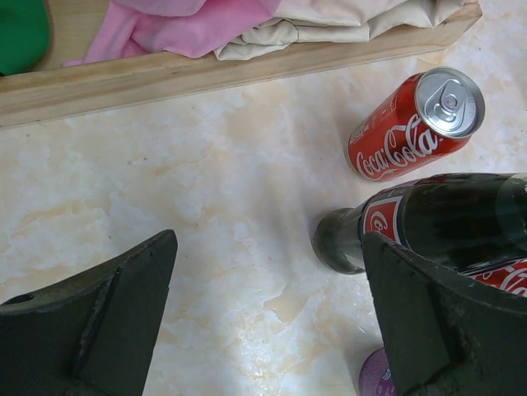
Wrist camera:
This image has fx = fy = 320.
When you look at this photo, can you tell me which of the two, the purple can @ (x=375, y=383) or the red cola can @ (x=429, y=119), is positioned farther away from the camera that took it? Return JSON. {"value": "purple can"}
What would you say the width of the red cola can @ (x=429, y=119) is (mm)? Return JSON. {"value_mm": 60}
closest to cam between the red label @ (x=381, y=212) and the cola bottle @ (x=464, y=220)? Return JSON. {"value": "cola bottle"}
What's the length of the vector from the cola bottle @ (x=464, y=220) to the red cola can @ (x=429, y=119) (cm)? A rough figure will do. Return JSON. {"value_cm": 11}
